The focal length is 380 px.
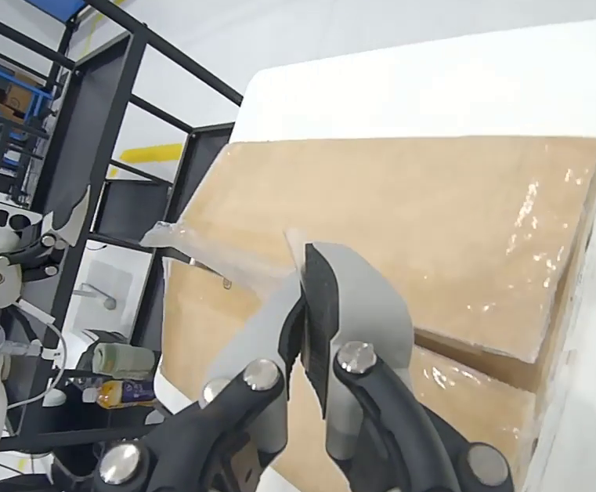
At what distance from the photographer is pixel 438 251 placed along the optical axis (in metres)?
0.210

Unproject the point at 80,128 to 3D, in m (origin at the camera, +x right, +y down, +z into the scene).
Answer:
(-0.442, -0.230, 0.778)

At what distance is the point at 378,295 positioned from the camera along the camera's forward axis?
0.092m

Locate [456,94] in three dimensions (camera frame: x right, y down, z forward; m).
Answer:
(0.172, -0.164, 0.407)

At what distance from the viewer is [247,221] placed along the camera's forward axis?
1.067ft

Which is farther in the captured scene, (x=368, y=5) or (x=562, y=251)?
(x=368, y=5)

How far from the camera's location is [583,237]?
0.173 m

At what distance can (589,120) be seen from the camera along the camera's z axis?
12.35 inches

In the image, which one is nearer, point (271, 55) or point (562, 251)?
point (562, 251)

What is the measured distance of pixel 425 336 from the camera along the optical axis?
0.662ft

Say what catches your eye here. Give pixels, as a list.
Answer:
- clear tape (208,256)

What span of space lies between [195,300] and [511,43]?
0.410 m

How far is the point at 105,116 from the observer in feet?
2.248

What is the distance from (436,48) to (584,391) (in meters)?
0.388

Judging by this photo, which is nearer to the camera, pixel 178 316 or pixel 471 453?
pixel 471 453

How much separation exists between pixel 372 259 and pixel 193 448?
7.07 inches

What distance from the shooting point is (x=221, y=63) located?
6.267 feet

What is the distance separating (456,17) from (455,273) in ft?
4.036
